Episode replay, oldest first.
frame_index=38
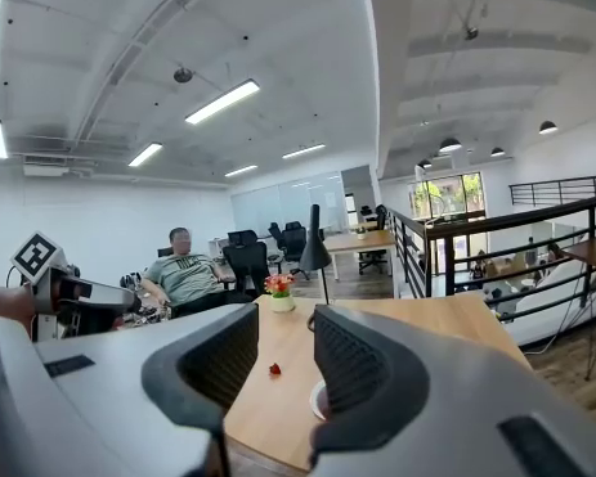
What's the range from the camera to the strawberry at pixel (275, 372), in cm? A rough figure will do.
The depth is 58cm.
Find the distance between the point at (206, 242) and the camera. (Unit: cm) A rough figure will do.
I'd estimate 606cm.
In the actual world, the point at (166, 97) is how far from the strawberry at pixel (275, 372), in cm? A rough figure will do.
About 412cm, straight-line.
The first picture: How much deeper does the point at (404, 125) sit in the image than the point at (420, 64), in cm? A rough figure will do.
I'd say 228cm.
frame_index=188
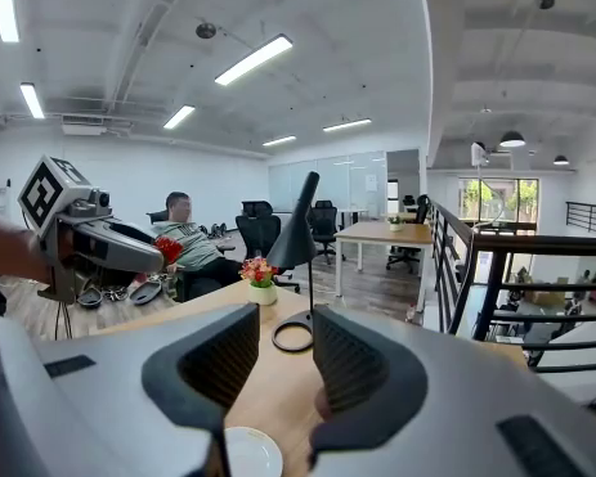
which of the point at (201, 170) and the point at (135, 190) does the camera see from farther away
The point at (201, 170) is farther.
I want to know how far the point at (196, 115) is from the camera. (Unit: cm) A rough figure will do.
About 442cm.
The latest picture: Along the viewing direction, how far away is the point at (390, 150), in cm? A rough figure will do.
456cm or so.
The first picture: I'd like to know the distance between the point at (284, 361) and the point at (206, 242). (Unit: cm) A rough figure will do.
620cm or so.
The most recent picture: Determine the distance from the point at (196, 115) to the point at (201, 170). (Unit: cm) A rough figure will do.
Best guess: 161cm.
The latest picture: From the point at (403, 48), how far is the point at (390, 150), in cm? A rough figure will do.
Around 270cm.
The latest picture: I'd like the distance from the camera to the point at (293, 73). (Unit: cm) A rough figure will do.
The camera is 305cm from the point at (293, 73).
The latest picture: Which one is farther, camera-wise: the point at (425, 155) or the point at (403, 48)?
The more distant is the point at (425, 155).
